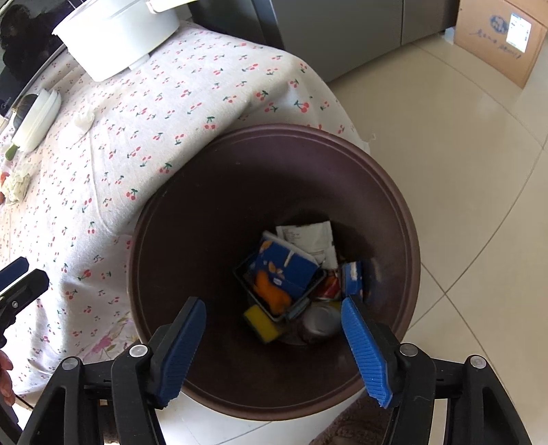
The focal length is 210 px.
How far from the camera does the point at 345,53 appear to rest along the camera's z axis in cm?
45.7

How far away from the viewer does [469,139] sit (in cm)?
42.4

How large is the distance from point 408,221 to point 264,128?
5.91 inches

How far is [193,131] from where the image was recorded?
0.667 ft

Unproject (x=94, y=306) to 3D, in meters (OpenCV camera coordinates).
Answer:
(-0.239, 0.104, 0.244)

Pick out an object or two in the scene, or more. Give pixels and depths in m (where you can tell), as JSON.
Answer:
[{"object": "yellow sponge", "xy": [261, 320]}, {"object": "brown trash bin", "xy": [161, 240], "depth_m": 0.243}, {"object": "blue carton", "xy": [286, 269]}, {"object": "can", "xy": [320, 322]}]

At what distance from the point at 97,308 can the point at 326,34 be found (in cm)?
66.1

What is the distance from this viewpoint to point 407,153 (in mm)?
434

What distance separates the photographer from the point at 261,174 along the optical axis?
265 millimetres

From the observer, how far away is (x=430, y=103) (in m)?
0.474

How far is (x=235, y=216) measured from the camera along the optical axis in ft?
1.001

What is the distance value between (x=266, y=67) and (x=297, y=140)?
3.65 inches

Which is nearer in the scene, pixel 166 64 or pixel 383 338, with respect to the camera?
pixel 383 338

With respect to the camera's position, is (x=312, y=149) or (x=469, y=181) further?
(x=469, y=181)

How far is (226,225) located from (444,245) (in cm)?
38.1

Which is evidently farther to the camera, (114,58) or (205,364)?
(114,58)

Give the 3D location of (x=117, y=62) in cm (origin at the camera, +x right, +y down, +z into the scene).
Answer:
(-29.8, -31.6, 30.5)

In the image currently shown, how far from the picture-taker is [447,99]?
0.477 meters
